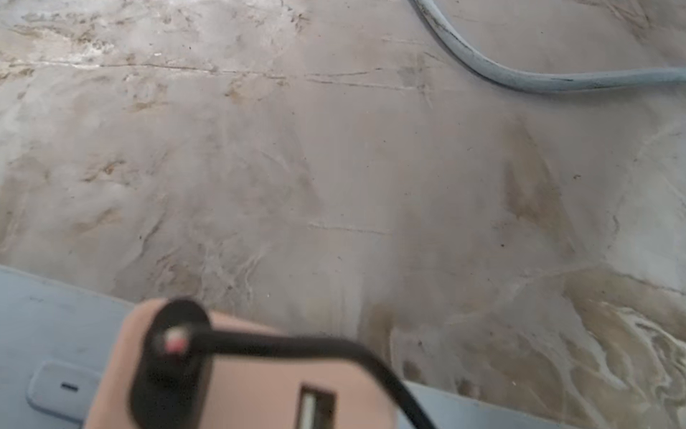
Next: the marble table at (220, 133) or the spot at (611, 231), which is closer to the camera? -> marble table at (220, 133)
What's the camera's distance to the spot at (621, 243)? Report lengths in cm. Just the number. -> 21.3
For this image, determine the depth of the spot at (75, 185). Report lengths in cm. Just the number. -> 14.9
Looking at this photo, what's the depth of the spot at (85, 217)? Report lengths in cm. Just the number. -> 14.4
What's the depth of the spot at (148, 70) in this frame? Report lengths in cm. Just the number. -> 18.5
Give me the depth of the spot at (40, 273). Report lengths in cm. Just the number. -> 13.1
